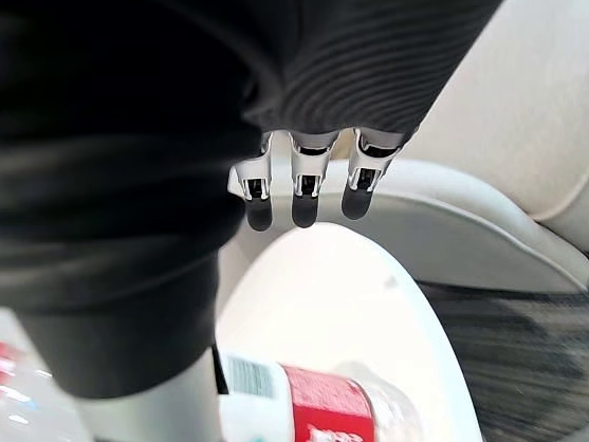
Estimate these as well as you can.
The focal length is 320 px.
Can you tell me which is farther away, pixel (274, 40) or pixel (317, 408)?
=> Pixel (317, 408)
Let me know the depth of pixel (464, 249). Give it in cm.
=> 41.7 cm
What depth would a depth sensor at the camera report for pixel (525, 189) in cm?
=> 39.0 cm
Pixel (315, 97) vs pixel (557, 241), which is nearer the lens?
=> Pixel (315, 97)
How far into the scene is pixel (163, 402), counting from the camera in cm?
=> 5.9 cm
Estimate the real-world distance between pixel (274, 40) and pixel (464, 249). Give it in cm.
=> 43.4 cm
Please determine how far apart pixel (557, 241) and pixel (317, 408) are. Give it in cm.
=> 40.5 cm
